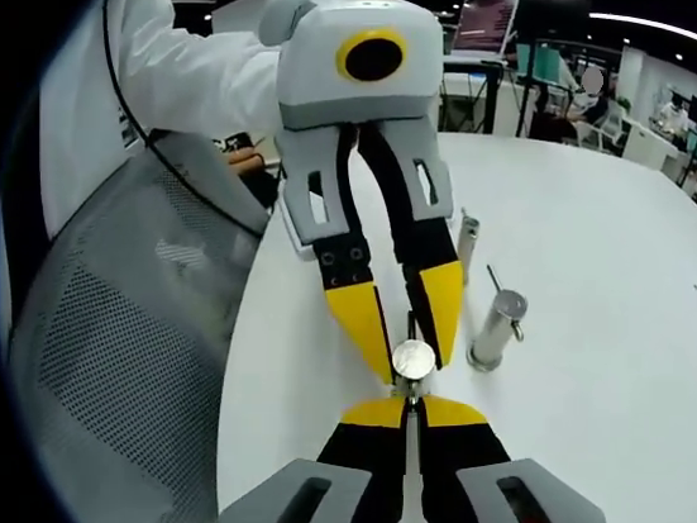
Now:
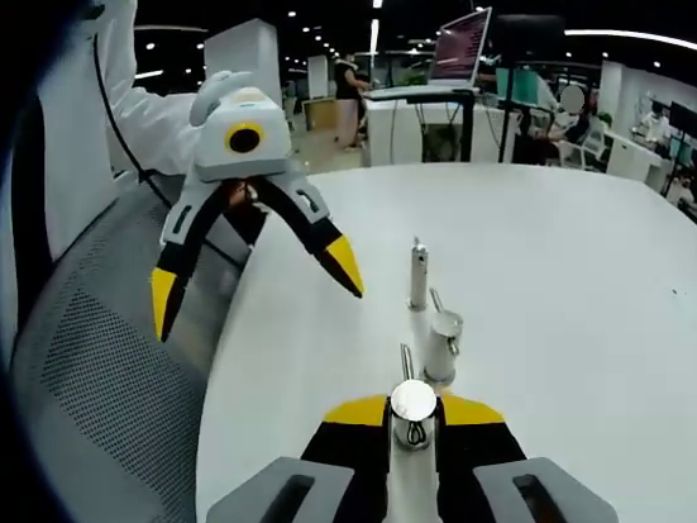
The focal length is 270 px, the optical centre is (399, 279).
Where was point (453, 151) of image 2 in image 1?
[473, 124]
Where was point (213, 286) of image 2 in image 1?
[225, 258]
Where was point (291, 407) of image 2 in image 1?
[324, 394]
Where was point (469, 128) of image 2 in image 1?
[493, 102]
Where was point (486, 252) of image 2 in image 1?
[523, 229]
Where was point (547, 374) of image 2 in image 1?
[587, 360]
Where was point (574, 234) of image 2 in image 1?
[605, 218]
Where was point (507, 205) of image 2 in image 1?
[539, 182]
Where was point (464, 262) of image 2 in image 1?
[502, 238]
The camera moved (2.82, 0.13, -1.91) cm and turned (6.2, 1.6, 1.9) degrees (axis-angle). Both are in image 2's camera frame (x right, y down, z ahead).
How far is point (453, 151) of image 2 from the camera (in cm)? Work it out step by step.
In image 1: (473, 124)
Lens distortion: too large to triangulate
Depth by eye ~ 196.9 cm
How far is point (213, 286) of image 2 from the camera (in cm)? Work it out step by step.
In image 1: (225, 258)
Lens distortion: too large to triangulate
Depth by eye ~ 26.3 cm
